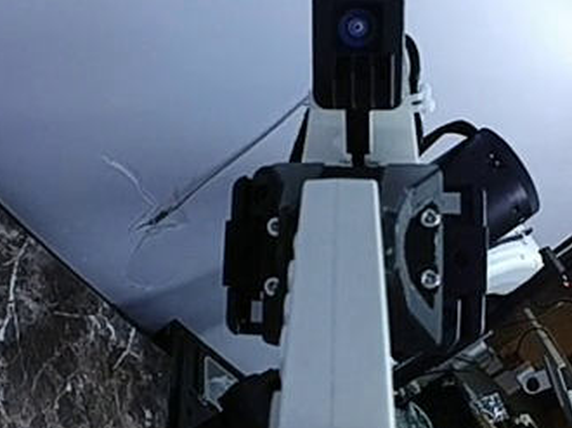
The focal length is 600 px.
Is point column 108, row 408 nearer to the point the photo was taken from than point column 226, row 215?
Yes
From the camera, how far is point column 475, row 274? Use cm.
Roughly 22.4 cm
Compared with point column 501, row 317, is point column 331, row 0 farther from the camera?
No
Under 10 cm from the camera, point column 453, row 269?
No
